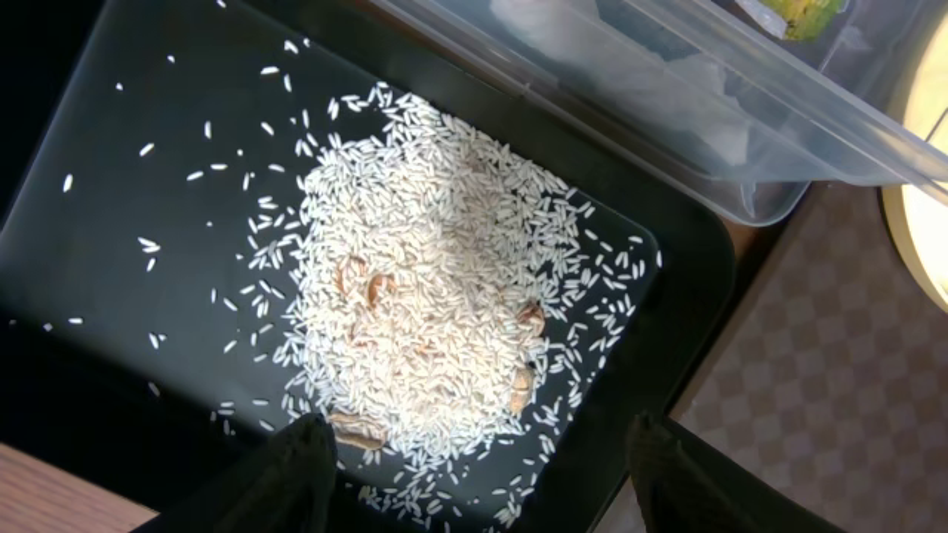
Determine how far the end effector tips are from the black tray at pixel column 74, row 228.
I'd put it at 19.8 centimeters.

